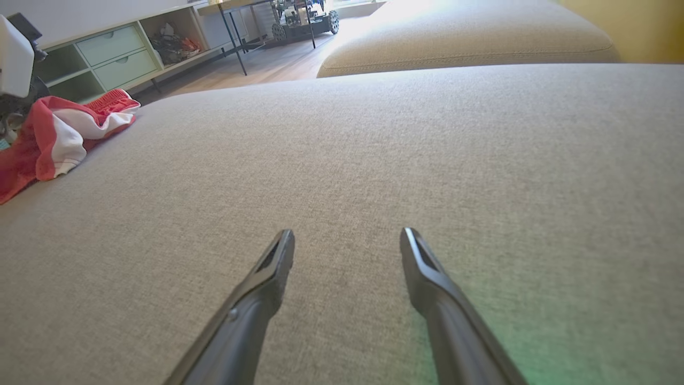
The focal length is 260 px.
Q: Estimate how far from the lens the point at (139, 308) is. Measure in m.
A: 0.120 m
Q: From this vantage point, how far off is the point at (497, 138), in m?
A: 0.152 m
Q: Give me the range from the camera to the point at (472, 277). Measure in m.
A: 0.098 m
Q: Between the point at (433, 46) and the point at (243, 156), what's closest to the camera?
A: The point at (243, 156)
